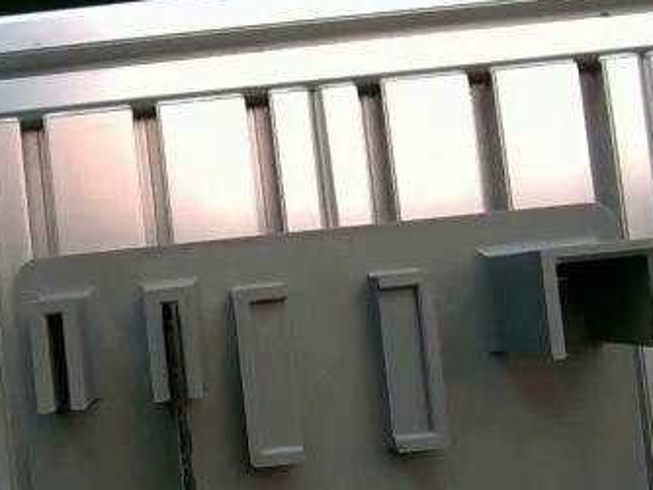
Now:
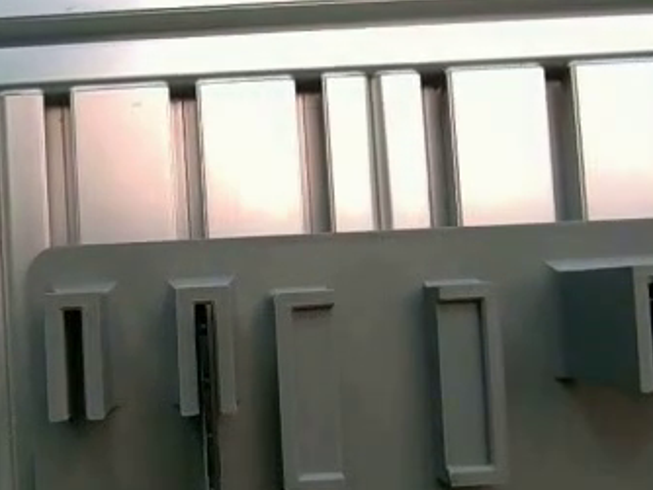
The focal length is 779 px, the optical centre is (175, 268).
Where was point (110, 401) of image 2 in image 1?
[92, 393]
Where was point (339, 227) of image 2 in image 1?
[290, 226]
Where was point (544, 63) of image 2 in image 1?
[467, 70]
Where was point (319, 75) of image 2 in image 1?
[266, 91]
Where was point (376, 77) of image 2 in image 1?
[317, 90]
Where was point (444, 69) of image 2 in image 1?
[378, 80]
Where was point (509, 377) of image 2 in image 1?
[448, 353]
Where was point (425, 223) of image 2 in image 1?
[367, 219]
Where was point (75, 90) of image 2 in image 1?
[48, 117]
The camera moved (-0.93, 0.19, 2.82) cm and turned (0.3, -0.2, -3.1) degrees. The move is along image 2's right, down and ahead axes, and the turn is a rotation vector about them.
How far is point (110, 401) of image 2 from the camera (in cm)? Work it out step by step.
Same point in image 1: (92, 393)
Lens distortion: small
Corrected for the turn = (92, 393) rotated by (-0.3, 0.2, 3.1) degrees = (88, 393)
Disparity in x = 88 - 110 = -22 px
Pixels from centre = 88 - 175 = -87 px
Depth = (focal length · move right - pixels from centre · move ahead) / disparity = (779 · (-0.93) - (-87) · 2.82) / (-22) = (-724.47 - (-245.34)) / (-22) = -479.13 / (-22) = 21.8 cm
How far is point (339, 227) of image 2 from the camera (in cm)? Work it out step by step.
Same point in image 1: (290, 226)
Lens distortion: small
Corrected for the turn = (290, 226) rotated by (-0.3, 0.2, 3.1) degrees = (295, 236)
Disparity in x = 295 - 339 = -44 px
Pixels from centre = 295 - 175 = 120 px
Depth = (focal length · move right - pixels from centre · move ahead) / disparity = (779 · (-0.93) - 120 · 2.82) / (-44) = (-724.47 - 338.4) / (-44) = -1062.87 / (-44) = 24.2 cm
